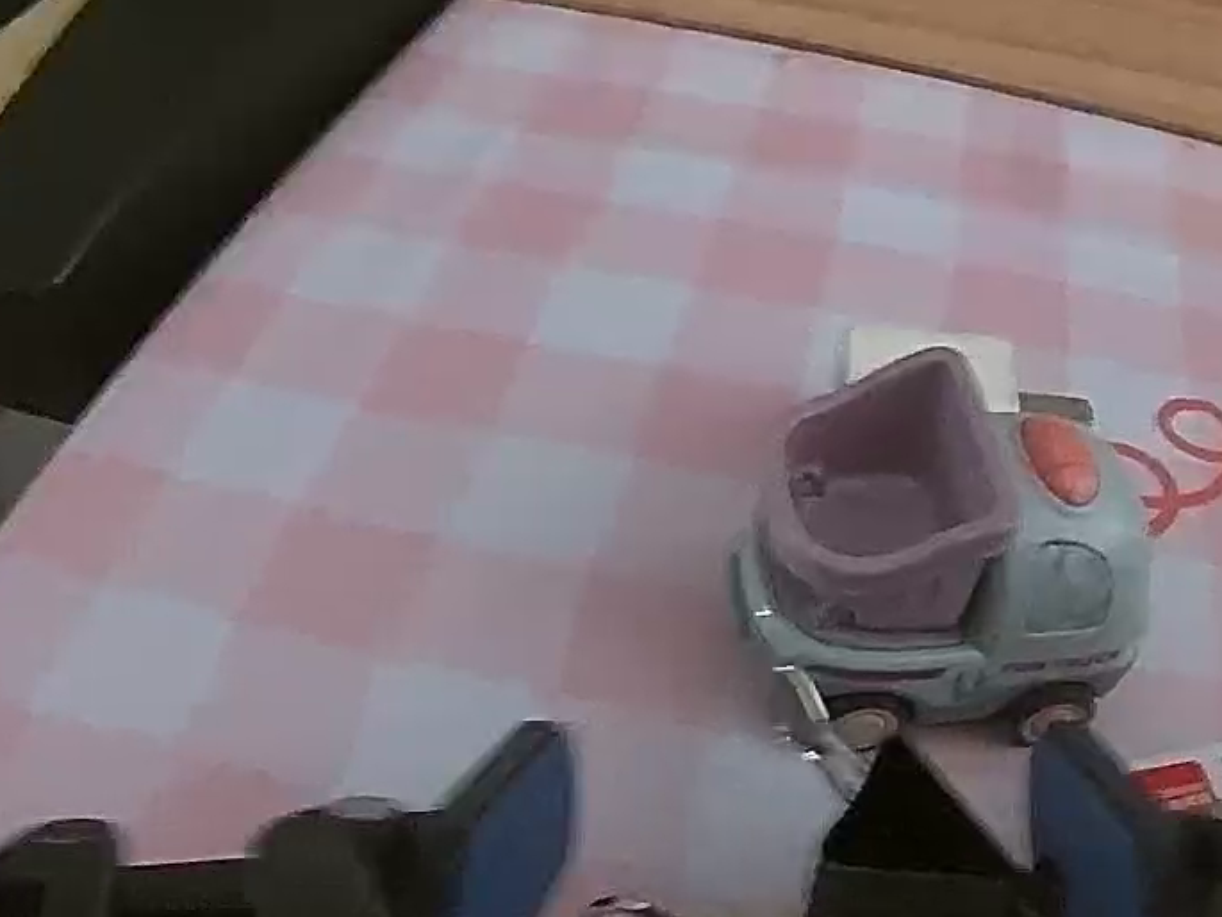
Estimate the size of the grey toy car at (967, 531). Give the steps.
True span: about 5.6 cm
Edge pixels: (845, 741), (1037, 414)
Span in pixels = sqrt((1037 - 845)^2 + (741 - 414)^2) = 379 px
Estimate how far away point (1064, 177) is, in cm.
32.7
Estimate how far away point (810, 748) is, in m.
0.197
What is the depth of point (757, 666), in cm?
20.7
